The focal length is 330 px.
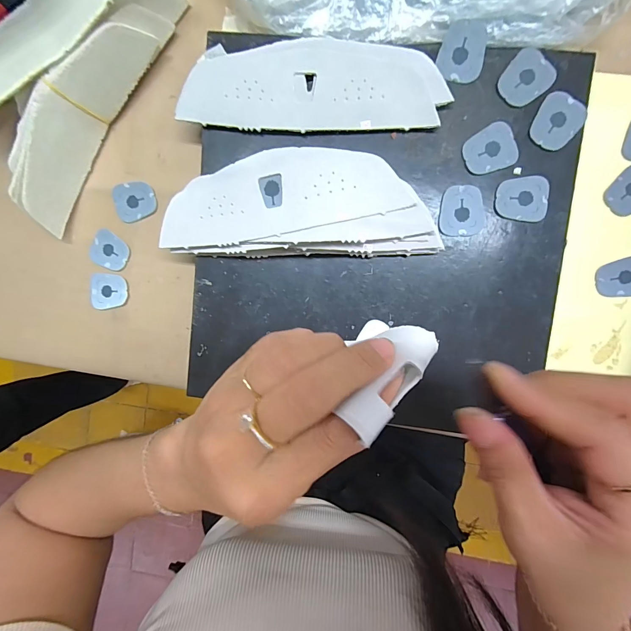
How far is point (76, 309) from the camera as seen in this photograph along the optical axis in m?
0.329

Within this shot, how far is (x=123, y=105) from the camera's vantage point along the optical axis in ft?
0.982

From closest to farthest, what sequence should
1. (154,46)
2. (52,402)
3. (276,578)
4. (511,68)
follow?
1. (276,578)
2. (511,68)
3. (154,46)
4. (52,402)

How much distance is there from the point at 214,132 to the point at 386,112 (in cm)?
13.9

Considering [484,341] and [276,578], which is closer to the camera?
[276,578]

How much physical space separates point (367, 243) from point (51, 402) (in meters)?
0.841

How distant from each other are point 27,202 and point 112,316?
0.373 feet

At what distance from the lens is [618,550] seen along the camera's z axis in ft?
0.409

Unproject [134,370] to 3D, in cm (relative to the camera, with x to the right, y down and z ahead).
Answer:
(-17.5, 5.3, 32.4)

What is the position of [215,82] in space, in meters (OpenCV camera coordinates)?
(-0.080, -0.185, 0.266)

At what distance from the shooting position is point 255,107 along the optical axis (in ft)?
0.868

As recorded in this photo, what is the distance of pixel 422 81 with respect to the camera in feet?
0.821

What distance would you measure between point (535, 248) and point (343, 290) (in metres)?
0.155

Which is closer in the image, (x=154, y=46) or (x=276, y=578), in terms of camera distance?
(x=276, y=578)

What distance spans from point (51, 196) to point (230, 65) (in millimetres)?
190

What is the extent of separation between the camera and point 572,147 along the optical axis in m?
0.255

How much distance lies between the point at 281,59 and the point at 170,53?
115 millimetres

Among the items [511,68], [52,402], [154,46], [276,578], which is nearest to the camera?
[276,578]

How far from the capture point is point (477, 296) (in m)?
0.272

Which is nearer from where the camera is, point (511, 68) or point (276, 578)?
point (276, 578)

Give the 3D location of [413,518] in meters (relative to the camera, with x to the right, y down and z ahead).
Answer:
(0.096, 0.198, 0.327)

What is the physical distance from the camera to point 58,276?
1.073ft

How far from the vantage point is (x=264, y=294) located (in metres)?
0.288
